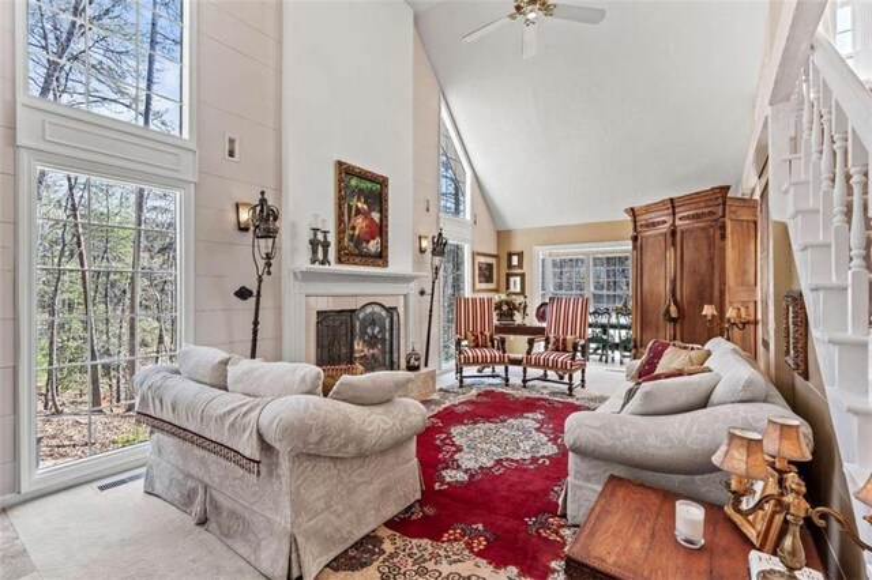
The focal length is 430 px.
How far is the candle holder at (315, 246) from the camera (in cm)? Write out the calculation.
Opposite edges: (314, 227), (314, 264)
Physical size ≈ 37.4 cm
Size in pixels = 264 − 227 = 37 px
Depth = focal length × physical size ÷ size in pixels = 430 × 37.4 ÷ 37 = 434.6 cm
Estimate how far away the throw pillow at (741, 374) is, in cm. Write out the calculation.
Opposite edges: (710, 395), (767, 395)
Physical size ≈ 26.8 cm
Size in pixels = 767 − 710 = 57 px
Depth = focal length × physical size ÷ size in pixels = 430 × 26.8 ÷ 57 = 202.2 cm
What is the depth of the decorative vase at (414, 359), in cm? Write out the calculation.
Opposite edges: (413, 343), (413, 371)
Physical size ≈ 34.7 cm
Size in pixels = 371 − 343 = 28 px
Depth = focal length × physical size ÷ size in pixels = 430 × 34.7 ÷ 28 = 532.9 cm
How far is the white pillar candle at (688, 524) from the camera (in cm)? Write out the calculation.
Opposite edges: (690, 500), (689, 547)
Physical size ≈ 16.2 cm
Size in pixels = √((690 − 689)² + (547 − 500)²) = 47 px
Depth = focal length × physical size ÷ size in pixels = 430 × 16.2 ÷ 47 = 148.2 cm
